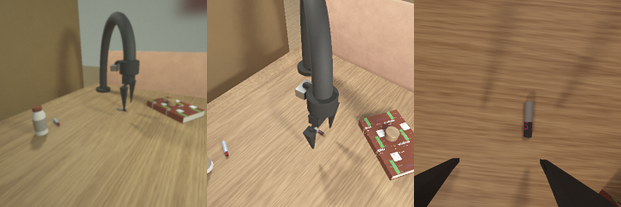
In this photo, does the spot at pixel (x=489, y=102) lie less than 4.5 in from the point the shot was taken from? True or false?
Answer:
False
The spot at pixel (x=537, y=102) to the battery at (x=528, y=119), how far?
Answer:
About 1.0 in.
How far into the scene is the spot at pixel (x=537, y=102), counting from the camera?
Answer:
Somewhere near 7.0 in.
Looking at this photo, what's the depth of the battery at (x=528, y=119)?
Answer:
Estimated at 6.6 in.
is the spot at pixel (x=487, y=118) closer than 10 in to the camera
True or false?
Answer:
True
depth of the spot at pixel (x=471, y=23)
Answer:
6.7 in.
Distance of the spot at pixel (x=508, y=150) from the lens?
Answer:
Its depth is about 7.0 in.
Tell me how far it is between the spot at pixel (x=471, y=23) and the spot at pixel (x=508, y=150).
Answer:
That's roughly 6.6 in.
